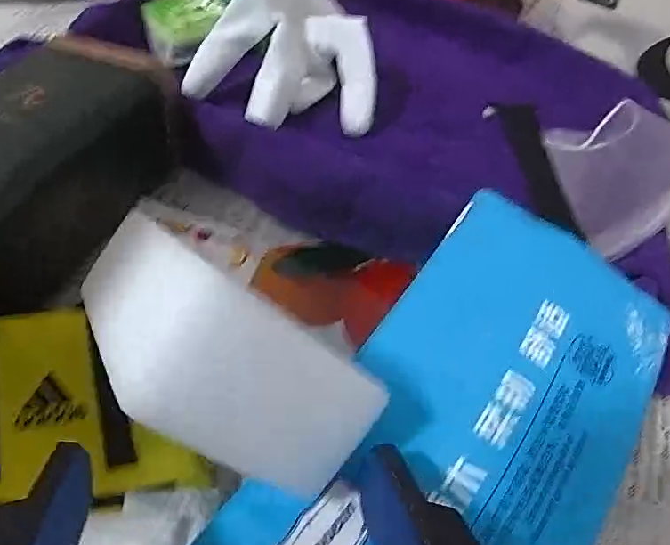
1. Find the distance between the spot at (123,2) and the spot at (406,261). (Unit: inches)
9.5
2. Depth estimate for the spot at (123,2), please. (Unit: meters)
0.302
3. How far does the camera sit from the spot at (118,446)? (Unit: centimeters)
15.7
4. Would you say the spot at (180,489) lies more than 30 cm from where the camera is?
no
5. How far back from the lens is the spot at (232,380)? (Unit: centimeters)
10.0
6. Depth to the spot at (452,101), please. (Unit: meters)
0.313
